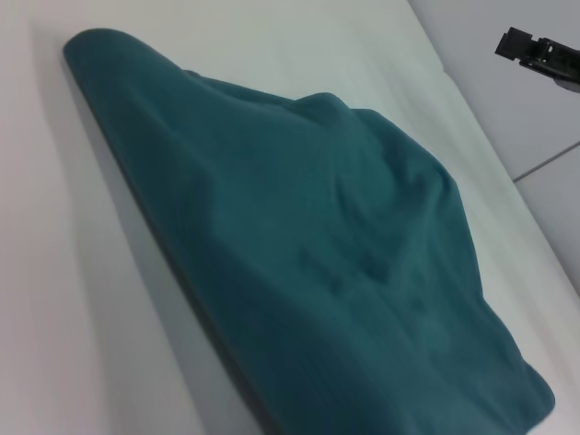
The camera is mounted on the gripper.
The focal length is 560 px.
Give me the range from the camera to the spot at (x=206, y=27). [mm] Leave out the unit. 362
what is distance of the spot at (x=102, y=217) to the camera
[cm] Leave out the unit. 21.8
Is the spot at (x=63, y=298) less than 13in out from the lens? yes
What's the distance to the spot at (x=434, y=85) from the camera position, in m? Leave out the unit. 0.752
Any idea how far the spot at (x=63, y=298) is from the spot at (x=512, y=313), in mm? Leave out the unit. 444
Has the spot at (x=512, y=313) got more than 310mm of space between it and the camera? yes
